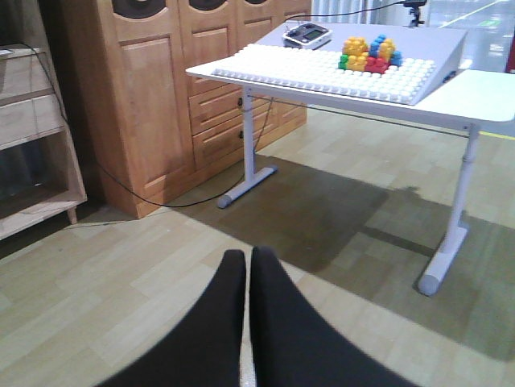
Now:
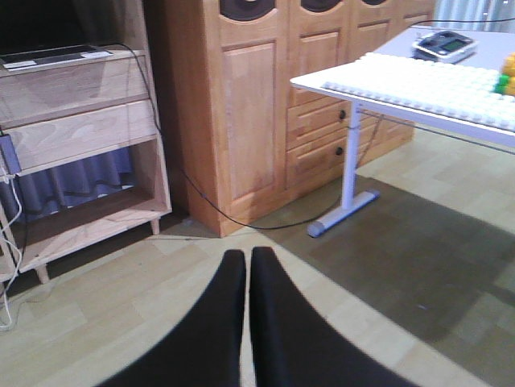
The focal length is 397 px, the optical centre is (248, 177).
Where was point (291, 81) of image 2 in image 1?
[186, 70]
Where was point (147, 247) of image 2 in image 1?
[66, 235]
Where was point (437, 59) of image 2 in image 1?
[301, 46]
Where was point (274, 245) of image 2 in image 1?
[188, 219]
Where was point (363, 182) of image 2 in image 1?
[264, 160]
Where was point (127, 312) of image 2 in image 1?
[51, 290]
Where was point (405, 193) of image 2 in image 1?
[299, 166]
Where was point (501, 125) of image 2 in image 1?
[341, 92]
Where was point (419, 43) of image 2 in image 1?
[287, 34]
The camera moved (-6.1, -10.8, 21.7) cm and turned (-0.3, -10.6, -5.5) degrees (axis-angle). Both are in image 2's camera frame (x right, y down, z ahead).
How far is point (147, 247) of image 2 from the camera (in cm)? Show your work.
In image 1: (66, 235)
Lens distortion: small
Corrected for the turn = (66, 235) rotated by (0.3, 10.6, 5.5) degrees = (145, 216)
Disparity in y = 216 - 247 = -31 px
Pixels from centre = 216 - 177 = 39 px
Depth = (focal length × move down - pixels from centre × move ahead) / disparity = (397 × (-10.8) - 39 × 21.7) / (-31) = (-4287.6 - 846.3) / (-31) = -5133.9 / (-31) = 165.6 cm
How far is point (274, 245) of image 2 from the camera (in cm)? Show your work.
In image 1: (188, 219)
Lens distortion: small
Corrected for the turn = (188, 219) rotated by (0.3, 10.6, 5.5) degrees = (258, 214)
Disparity in y = 214 - 245 = -31 px
Pixels from centre = 214 - 177 = 37 px
Depth = (focal length × move down - pixels from centre × move ahead) / disparity = (397 × (-10.8) - 37 × 21.7) / (-31) = (-4287.6 - 802.9) / (-31) = -5090.5 / (-31) = 164.2 cm
